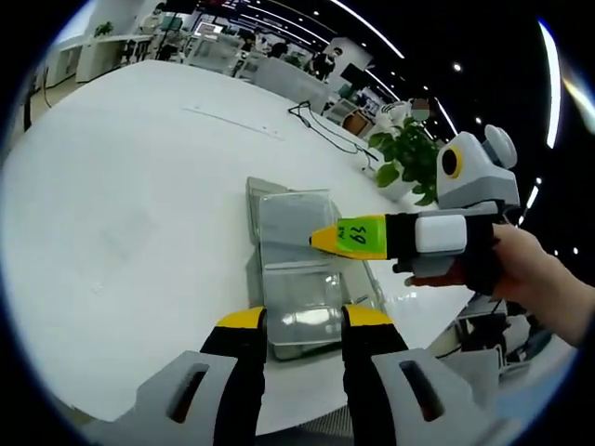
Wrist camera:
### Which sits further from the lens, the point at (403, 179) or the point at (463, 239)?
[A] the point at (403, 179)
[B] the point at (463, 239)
[A] the point at (403, 179)

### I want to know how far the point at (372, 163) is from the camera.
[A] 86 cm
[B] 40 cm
[A] 86 cm

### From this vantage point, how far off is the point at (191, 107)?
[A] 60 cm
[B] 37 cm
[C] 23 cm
[B] 37 cm

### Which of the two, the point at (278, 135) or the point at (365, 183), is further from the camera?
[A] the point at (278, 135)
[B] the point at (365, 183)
[B] the point at (365, 183)

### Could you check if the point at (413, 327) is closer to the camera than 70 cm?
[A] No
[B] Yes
[B] Yes

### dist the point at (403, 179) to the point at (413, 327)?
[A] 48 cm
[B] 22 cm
[A] 48 cm

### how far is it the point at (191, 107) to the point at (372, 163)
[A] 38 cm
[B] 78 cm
[B] 78 cm

